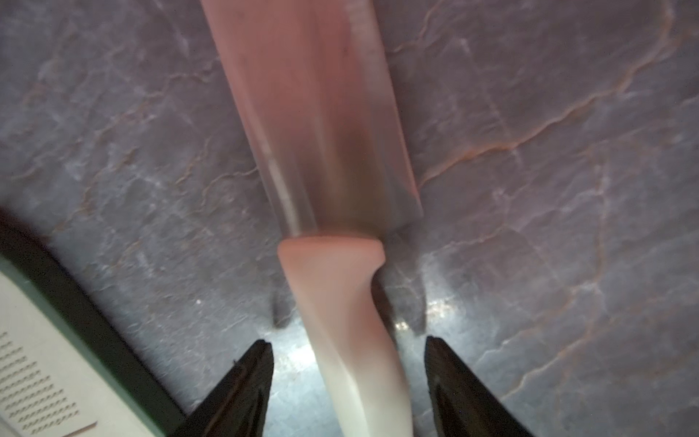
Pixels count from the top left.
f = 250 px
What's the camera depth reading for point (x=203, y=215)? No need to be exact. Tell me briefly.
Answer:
Relative to the camera, point (x=203, y=215) sits at a depth of 9 centimetres.
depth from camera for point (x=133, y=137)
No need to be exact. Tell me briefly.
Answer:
From where the picture was taken, point (x=133, y=137) is about 8 centimetres away.
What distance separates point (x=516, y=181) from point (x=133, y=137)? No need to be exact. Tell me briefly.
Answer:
The actual distance between point (x=516, y=181) and point (x=133, y=137) is close to 14 centimetres.
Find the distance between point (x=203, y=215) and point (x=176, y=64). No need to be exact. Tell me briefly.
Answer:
The 3D distance between point (x=203, y=215) and point (x=176, y=64) comes to 5 centimetres.
